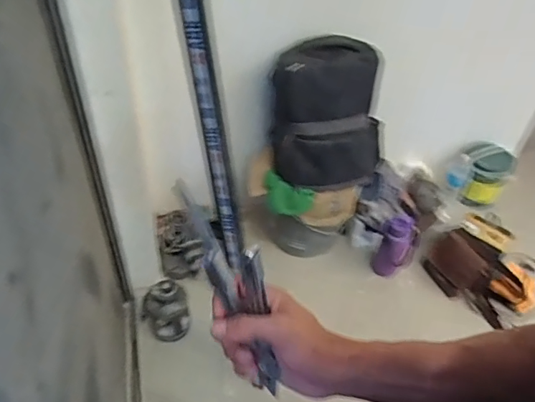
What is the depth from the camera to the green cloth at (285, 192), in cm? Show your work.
Edges: (263, 181), (312, 206)
Actual size across the line of sight ≈ 16.6 cm
Apparent size = √((312 − 263)² + (206 − 181)²) = 55 px
Focal length ≈ 470 px
Distance from the camera = focal length × actual size / apparent size = 470 × 16.6 / 55 = 141.9 cm
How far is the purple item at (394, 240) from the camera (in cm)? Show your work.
Edges: (405, 213), (381, 276)
Actual size across the line of sight ≈ 22.6 cm
Apparent size = √((405 − 381)² + (276 − 213)²) = 67 px
Distance from the camera = focal length × actual size / apparent size = 470 × 22.6 / 67 = 158.5 cm
